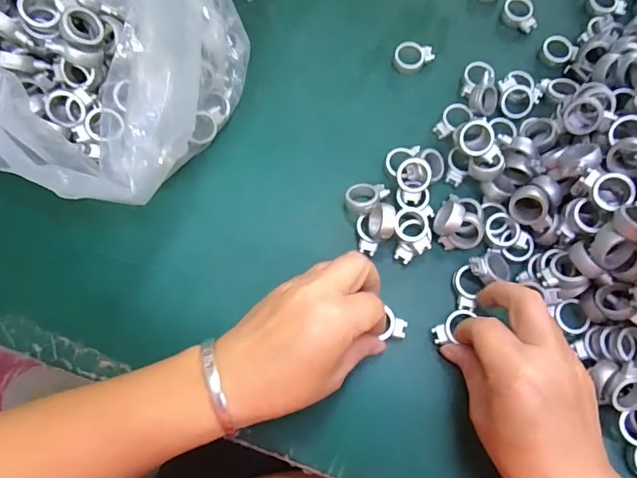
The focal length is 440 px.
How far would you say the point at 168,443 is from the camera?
0.23 meters

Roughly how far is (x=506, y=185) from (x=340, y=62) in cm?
17.6

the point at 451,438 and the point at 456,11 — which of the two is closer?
the point at 451,438

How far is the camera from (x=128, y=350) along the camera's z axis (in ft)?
1.05

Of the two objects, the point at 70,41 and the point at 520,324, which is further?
the point at 70,41

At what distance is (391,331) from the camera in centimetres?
30.6

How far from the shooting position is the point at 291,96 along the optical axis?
367 mm

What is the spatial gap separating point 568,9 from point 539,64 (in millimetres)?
74

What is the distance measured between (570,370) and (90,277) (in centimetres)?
33.3

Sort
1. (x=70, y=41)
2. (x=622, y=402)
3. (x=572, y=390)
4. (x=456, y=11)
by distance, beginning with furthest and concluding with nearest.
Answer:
(x=456, y=11) → (x=70, y=41) → (x=622, y=402) → (x=572, y=390)

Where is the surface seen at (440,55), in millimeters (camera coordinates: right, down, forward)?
(107, -161, 380)

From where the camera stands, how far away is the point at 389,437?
298 millimetres

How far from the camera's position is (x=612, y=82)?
0.33 meters

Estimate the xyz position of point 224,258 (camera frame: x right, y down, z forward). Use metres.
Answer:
(-0.069, 0.015, 0.334)

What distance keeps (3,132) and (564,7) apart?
45.9cm

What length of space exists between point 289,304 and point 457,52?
274 mm

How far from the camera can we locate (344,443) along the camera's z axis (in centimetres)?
29.8

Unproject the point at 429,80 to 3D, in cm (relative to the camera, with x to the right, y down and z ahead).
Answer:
(9.7, -13.7, 37.5)

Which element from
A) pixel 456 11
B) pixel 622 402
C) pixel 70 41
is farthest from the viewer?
pixel 456 11

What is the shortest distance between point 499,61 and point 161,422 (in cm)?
37.3

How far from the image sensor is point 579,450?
22.7 cm

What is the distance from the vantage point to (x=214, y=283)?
12.96 inches
